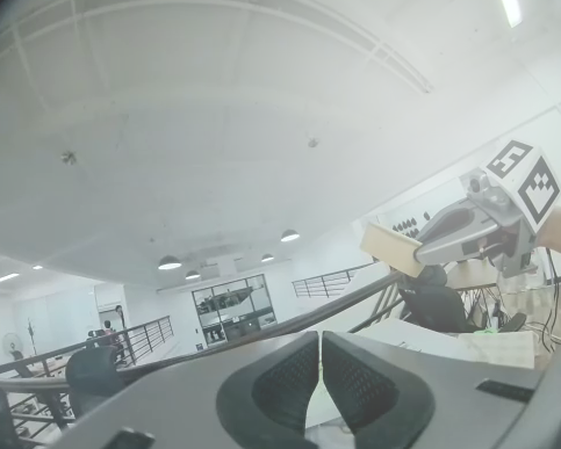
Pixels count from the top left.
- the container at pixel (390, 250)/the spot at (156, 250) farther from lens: spot at (156, 250)
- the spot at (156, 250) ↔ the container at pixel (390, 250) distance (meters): 6.10
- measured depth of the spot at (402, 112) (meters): 2.76
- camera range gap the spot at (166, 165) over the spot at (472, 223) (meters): 2.75
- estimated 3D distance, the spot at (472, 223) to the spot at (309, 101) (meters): 3.08
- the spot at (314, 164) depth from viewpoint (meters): 3.80
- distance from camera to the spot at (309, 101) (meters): 2.51
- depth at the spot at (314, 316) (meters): 0.86
